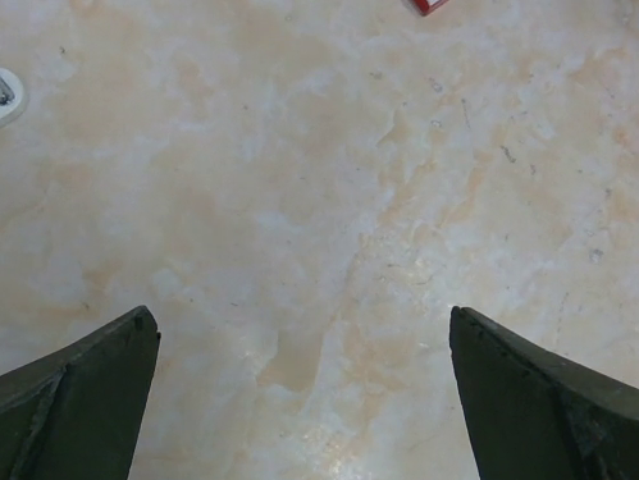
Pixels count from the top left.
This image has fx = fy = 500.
Estimate the distance between the camera and the surface at column 191, row 467.
0.244 m
What distance is the surface at column 567, row 469 from the camera at?
0.082 m
what is distance of the surface at column 220, row 435 to the camera
0.249 m
In this picture, how far from the camera is the surface at column 311, row 272?
0.275 m
So how far away from us is the surface at column 3, row 144 in this picture?
0.253 m
Looking at this photo, what's the depth of the surface at column 556, row 195?
0.318 m
what is distance of the surface at column 233, row 200 to the camera
0.274 m
